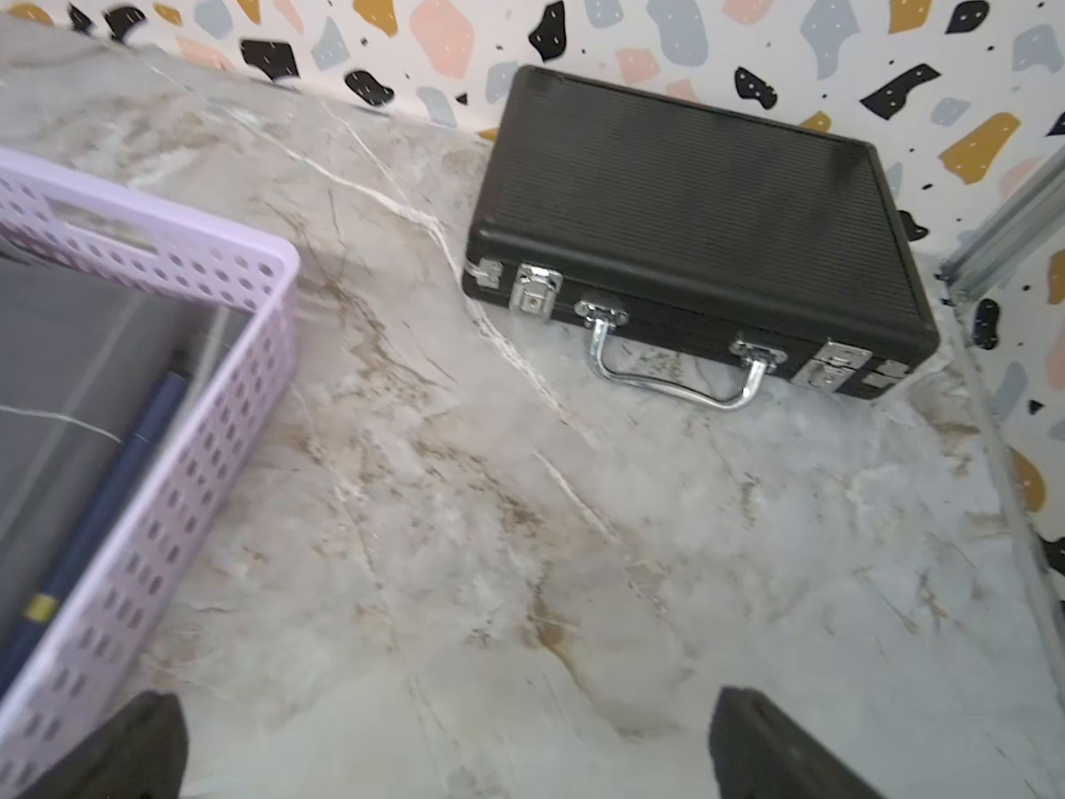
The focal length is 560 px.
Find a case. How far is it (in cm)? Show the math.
Pixel: (694, 196)
Opposite edges: (476, 203), (932, 308)
Size in pixels = √((932 - 476)² + (308 - 203)²) = 468 px
Actual size ≈ 29.0 cm
Distance from the camera = focal length · actual size / size in pixels = 560 · 29.0 / 468 = 34.7 cm
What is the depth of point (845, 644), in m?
0.30
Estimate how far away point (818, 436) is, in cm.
36.7
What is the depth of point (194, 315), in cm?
28.1
